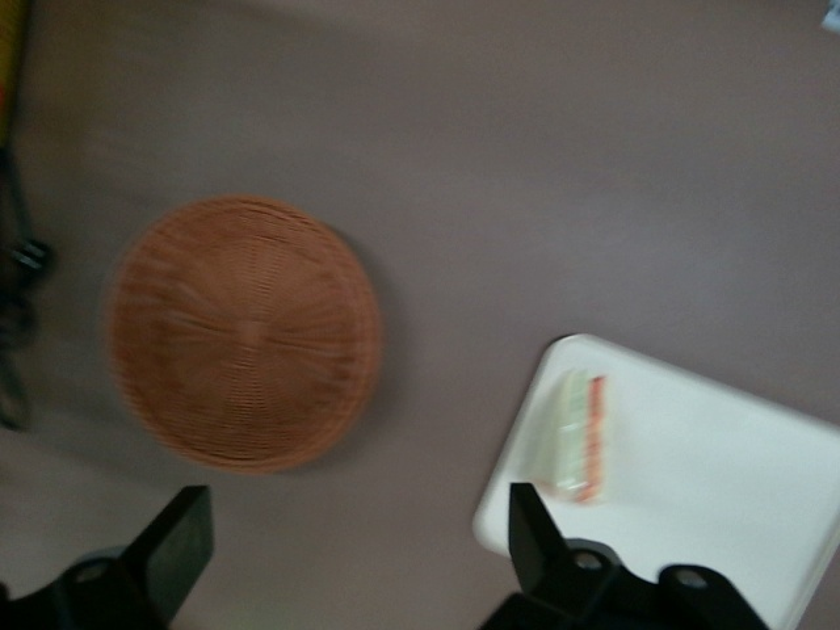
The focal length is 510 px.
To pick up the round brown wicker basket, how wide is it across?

about 11.5 inches

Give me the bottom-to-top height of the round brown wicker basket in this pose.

about 2.2 inches

